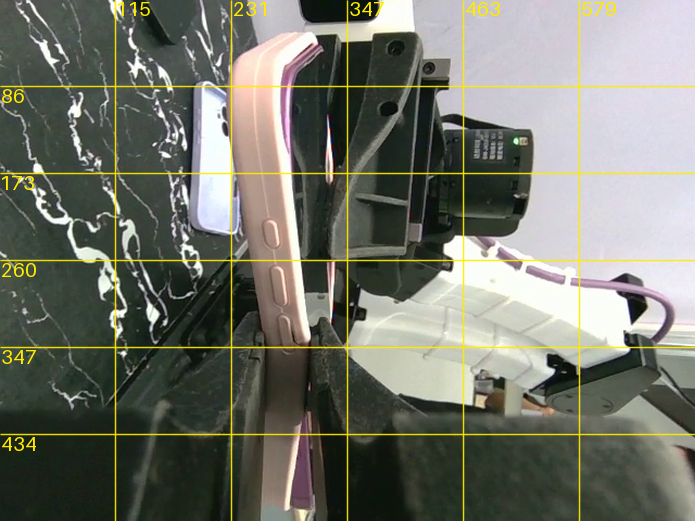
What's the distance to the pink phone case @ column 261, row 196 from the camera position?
10.6 centimetres.
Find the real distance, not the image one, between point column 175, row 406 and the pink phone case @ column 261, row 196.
5.1 centimetres.
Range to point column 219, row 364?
9.5 centimetres.
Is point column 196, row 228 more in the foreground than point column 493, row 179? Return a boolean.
False
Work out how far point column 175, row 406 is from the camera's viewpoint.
7.3 centimetres.
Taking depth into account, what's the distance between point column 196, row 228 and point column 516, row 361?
33.0 centimetres.
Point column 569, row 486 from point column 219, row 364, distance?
7.5 centimetres.
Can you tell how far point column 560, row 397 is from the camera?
45.3 centimetres.
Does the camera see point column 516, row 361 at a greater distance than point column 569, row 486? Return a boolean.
True
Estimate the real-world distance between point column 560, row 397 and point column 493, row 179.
26.1 centimetres.
